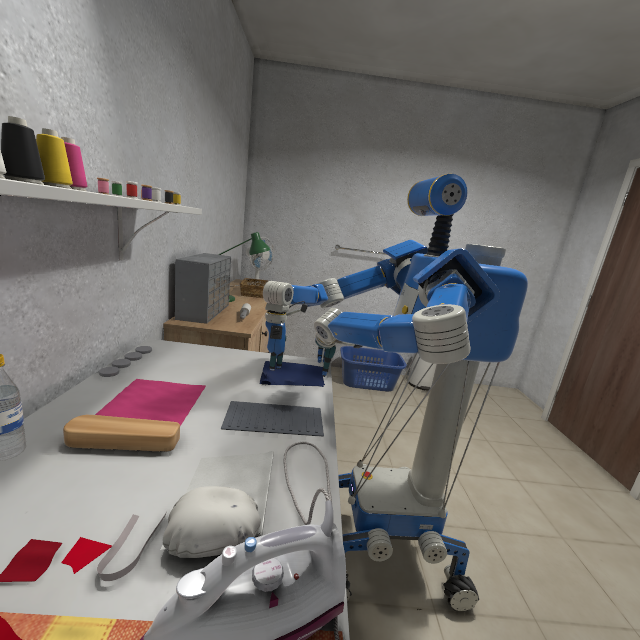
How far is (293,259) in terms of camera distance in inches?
120.62

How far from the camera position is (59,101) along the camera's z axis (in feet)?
2.75

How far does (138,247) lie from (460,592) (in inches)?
70.18

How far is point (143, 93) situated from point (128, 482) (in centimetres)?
128.4

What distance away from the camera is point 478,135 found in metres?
2.78

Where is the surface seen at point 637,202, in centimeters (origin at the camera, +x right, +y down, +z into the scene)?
(214.6, -79.4, 224.3)

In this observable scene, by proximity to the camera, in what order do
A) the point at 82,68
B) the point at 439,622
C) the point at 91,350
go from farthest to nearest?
the point at 439,622
the point at 91,350
the point at 82,68

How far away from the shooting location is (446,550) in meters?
1.21

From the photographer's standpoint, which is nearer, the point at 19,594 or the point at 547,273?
the point at 19,594

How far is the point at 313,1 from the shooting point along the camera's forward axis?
74.23 inches

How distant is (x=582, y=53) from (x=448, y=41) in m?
0.81

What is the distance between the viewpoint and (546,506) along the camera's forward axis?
185.3 cm

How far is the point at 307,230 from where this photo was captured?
2.99 meters

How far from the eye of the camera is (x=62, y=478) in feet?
2.12

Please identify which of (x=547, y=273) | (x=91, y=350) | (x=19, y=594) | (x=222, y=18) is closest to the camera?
(x=19, y=594)

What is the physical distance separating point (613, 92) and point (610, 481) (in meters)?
2.75

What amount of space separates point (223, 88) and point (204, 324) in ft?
4.86

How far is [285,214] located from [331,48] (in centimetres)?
121.9

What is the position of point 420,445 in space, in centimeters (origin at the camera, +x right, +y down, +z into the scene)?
(40.6, 50.7, 134.0)

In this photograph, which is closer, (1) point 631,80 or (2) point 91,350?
(2) point 91,350

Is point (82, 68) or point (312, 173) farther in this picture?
point (312, 173)

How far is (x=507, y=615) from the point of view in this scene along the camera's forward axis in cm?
127.1

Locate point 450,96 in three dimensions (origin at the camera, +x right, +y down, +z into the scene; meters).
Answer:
(1.064, -1.822, 2.705)
